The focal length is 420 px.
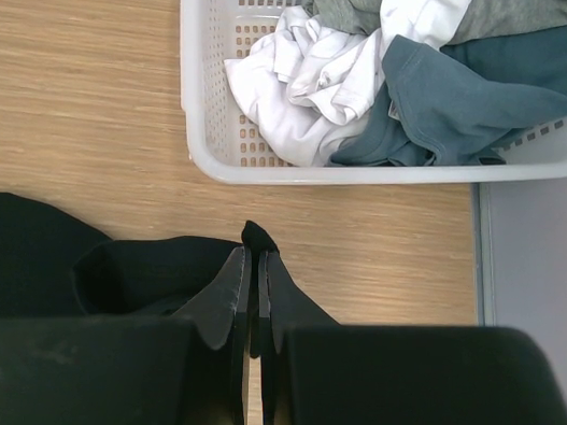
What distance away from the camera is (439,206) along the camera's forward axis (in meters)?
0.458

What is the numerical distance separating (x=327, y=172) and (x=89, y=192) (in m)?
0.236

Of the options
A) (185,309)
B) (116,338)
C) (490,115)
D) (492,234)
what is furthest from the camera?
(492,234)

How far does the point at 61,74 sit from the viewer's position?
43.0 cm

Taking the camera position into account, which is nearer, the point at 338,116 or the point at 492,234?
the point at 338,116

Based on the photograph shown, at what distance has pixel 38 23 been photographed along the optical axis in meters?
0.439

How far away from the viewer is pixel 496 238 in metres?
0.478

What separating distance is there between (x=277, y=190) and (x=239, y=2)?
0.700 ft

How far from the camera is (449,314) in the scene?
0.430 m

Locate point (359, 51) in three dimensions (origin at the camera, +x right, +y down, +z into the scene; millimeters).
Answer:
(70, -149, 391)

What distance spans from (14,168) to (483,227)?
0.500 m

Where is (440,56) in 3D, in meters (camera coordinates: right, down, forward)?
(0.130, -0.129, 0.352)

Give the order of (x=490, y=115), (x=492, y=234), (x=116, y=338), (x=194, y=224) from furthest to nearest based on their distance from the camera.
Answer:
(x=492, y=234), (x=194, y=224), (x=490, y=115), (x=116, y=338)

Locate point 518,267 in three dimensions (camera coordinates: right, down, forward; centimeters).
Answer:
(24.3, 5.7, 44.6)

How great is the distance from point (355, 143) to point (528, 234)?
8.45 inches

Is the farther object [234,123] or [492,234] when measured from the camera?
[492,234]

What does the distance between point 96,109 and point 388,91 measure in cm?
29.1

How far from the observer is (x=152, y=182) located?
1.368 feet

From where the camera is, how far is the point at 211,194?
42.3 centimetres

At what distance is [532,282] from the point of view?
16.83 inches

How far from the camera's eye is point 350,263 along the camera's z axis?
1.402 ft

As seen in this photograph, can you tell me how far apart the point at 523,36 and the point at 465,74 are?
9.5cm
